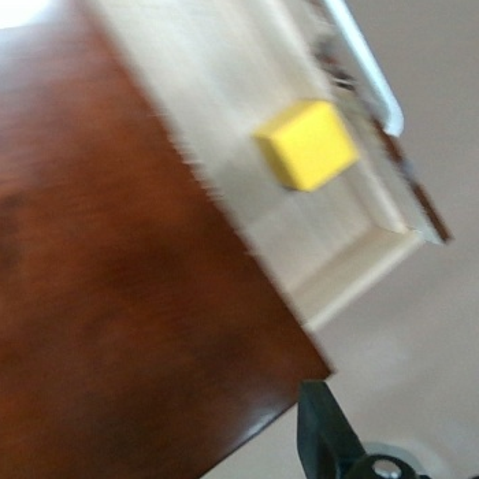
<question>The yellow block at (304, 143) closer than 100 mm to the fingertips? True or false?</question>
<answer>False</answer>
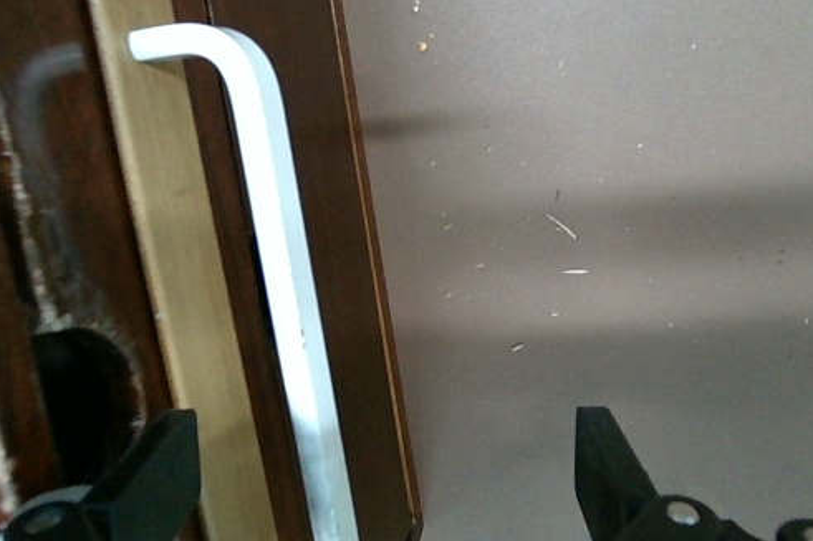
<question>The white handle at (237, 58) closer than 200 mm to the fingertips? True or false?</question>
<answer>True</answer>
